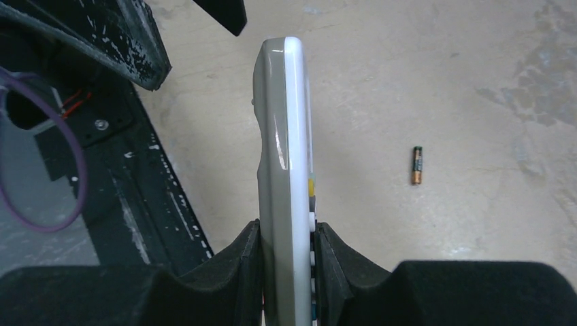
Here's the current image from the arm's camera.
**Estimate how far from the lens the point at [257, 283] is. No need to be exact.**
9cm

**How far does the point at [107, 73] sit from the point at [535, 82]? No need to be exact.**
53cm

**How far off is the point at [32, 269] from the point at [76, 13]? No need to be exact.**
10cm

